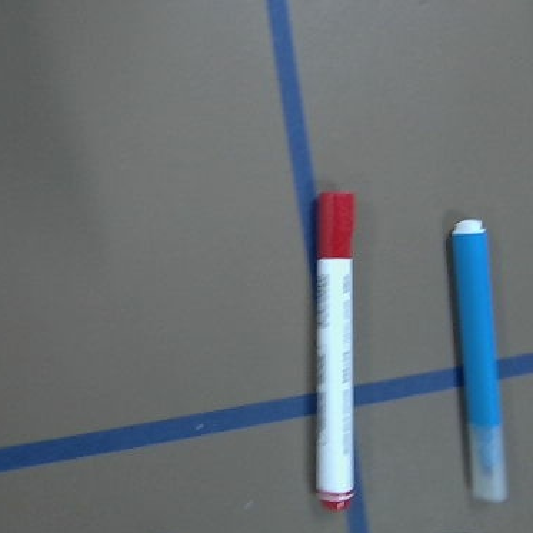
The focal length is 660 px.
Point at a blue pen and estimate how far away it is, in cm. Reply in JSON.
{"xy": [469, 235], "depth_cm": 31.7}
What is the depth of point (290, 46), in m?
0.316
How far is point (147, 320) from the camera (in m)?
0.297
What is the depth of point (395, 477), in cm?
31.7
